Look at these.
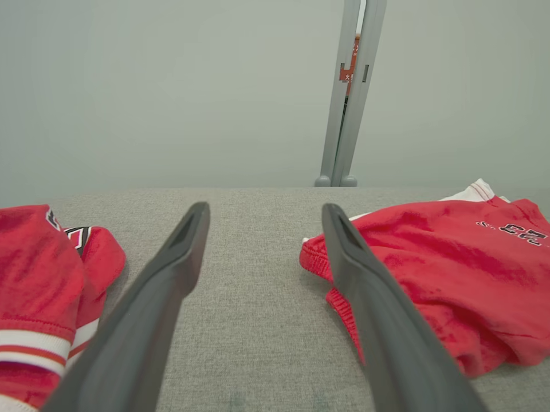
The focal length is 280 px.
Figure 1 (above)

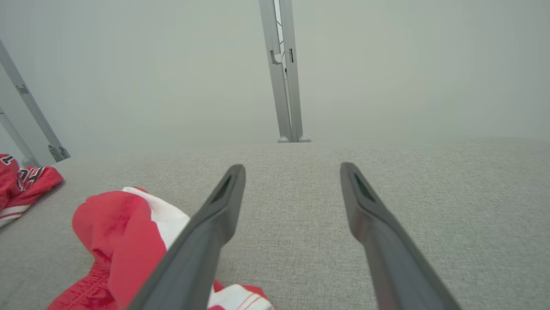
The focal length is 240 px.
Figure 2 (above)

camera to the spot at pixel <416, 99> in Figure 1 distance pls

Roughly 24.5 inches.

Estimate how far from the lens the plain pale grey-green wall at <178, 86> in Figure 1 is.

About 22.0 inches.

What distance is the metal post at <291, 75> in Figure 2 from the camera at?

Looks like 26.3 inches.

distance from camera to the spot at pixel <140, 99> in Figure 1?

The depth is 22.2 inches.

